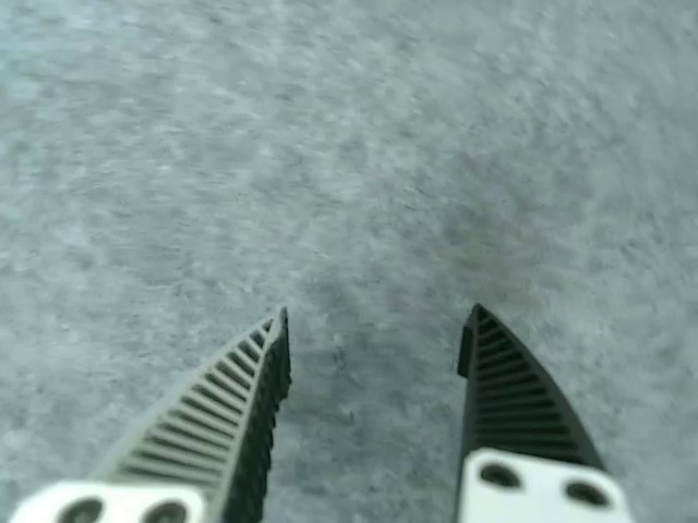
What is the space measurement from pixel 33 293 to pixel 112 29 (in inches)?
3.16

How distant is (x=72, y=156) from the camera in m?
0.141

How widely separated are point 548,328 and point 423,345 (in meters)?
0.045

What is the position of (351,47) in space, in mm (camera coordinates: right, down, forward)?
(1, -71, 162)

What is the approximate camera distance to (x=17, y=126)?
5.47 inches

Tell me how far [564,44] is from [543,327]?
103mm

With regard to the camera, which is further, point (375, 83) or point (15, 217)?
point (375, 83)

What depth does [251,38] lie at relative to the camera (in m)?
0.156

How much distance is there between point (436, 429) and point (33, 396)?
0.116 m

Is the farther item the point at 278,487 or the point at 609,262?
the point at 609,262

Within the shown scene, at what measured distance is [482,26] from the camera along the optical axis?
174 millimetres

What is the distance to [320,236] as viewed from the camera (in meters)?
0.153

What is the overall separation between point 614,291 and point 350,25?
128mm

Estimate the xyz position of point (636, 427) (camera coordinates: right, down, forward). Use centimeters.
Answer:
(9.9, 5.6, 17.0)

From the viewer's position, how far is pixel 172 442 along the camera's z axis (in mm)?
86

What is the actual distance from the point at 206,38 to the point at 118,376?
0.342 ft

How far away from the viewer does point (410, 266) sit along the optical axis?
15.8 centimetres

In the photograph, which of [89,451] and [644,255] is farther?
[644,255]

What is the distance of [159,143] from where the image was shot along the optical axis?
5.75 inches

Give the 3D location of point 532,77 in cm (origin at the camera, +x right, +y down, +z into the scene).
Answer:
(6.6, -6.6, 17.5)

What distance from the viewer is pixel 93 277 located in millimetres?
139
